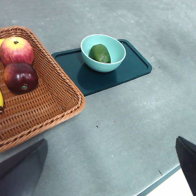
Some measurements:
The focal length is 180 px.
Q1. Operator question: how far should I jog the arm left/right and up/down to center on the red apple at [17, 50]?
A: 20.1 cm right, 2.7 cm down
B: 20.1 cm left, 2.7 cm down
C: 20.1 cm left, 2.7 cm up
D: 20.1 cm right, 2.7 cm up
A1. C

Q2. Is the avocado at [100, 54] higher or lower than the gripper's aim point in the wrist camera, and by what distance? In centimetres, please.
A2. 1.0 cm up

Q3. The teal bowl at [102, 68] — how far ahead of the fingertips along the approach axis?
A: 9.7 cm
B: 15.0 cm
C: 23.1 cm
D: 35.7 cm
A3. D

